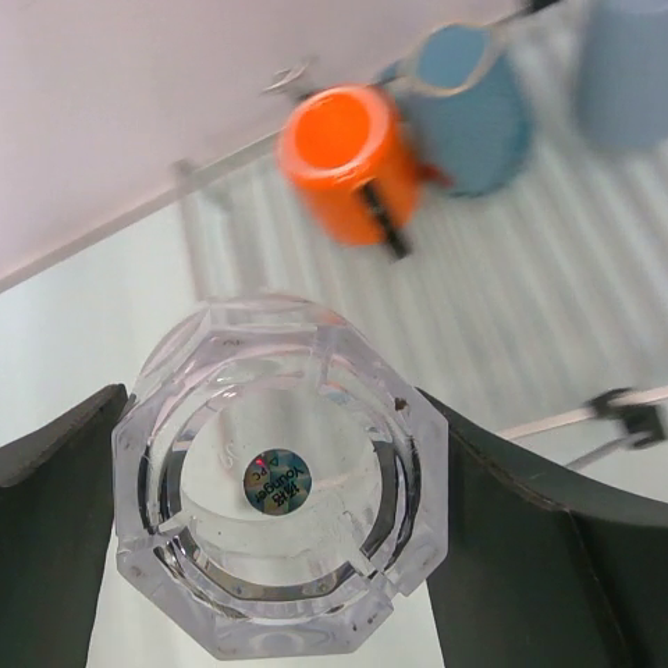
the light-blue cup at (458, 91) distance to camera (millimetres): 309
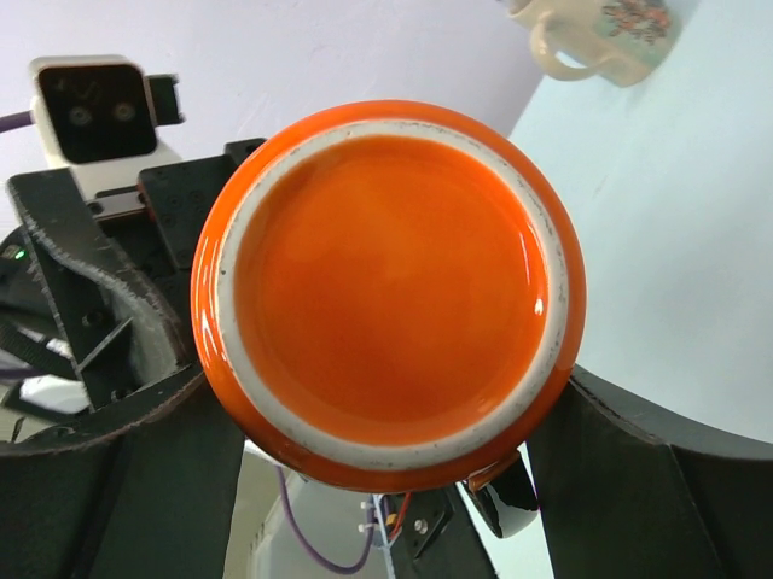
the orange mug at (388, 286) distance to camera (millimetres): 97
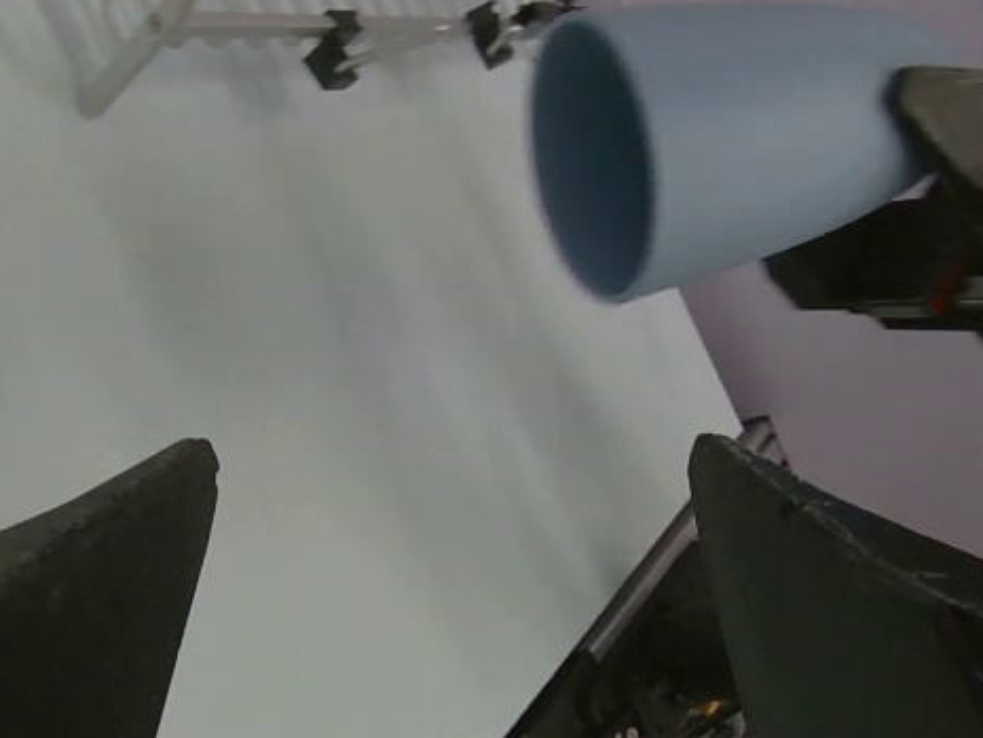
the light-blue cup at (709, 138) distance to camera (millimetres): 202
